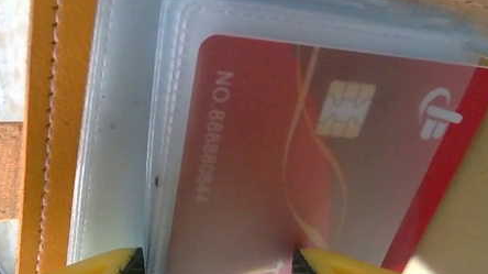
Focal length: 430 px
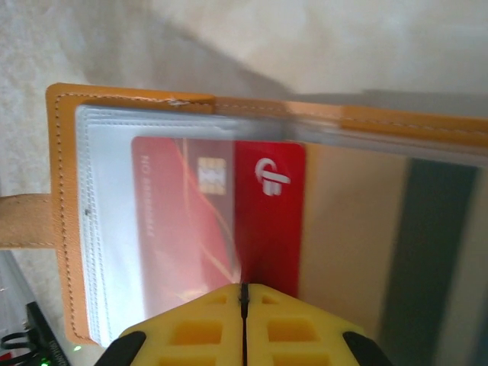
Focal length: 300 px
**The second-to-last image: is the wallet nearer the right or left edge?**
left

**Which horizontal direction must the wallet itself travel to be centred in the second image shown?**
left

